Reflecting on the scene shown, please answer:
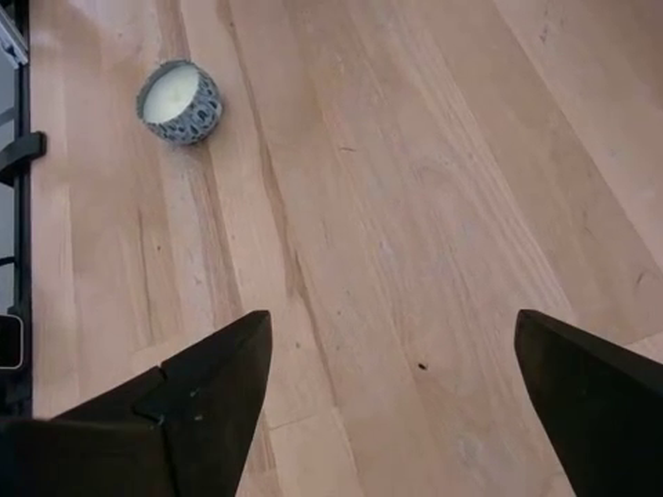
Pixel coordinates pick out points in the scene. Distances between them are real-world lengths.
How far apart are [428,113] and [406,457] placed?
0.214 meters

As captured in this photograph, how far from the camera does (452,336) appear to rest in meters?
0.249

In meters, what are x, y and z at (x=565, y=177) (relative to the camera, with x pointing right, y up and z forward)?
(0.136, 0.041, 0.254)

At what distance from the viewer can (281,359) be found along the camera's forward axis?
0.923ft

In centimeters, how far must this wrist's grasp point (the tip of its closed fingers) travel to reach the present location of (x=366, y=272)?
17.1

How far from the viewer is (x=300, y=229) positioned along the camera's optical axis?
12.02 inches

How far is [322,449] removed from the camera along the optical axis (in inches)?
10.05

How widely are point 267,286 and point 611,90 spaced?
0.806 ft

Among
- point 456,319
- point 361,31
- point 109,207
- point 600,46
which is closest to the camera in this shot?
point 456,319

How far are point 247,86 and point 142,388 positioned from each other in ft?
1.103

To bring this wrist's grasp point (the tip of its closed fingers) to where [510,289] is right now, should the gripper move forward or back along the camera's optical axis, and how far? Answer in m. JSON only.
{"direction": "forward", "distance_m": 0.138}

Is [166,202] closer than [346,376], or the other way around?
[346,376]

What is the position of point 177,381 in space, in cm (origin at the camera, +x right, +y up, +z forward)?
(-2.4, -2.1, 7.0)

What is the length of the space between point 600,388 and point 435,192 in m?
0.216

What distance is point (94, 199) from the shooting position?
1.265ft

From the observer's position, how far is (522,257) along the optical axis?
24.9 cm

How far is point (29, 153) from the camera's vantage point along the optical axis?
1.395 feet

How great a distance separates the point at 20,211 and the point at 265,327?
0.416 meters

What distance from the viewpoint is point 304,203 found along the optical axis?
31.1 centimetres

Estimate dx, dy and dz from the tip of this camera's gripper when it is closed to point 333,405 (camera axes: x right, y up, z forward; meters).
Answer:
(-0.013, -0.072, 0.152)

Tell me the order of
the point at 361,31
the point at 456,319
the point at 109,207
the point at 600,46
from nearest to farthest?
the point at 456,319, the point at 600,46, the point at 361,31, the point at 109,207

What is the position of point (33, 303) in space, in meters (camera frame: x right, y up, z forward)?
(-0.244, -0.045, 0.373)

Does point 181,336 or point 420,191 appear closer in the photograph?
point 420,191

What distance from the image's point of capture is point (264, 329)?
0.330 ft

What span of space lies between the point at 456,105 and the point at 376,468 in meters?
0.229

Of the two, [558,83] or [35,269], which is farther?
[35,269]

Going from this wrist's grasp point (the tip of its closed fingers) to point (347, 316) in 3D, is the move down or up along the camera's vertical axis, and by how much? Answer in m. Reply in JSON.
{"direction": "down", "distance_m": 0.023}
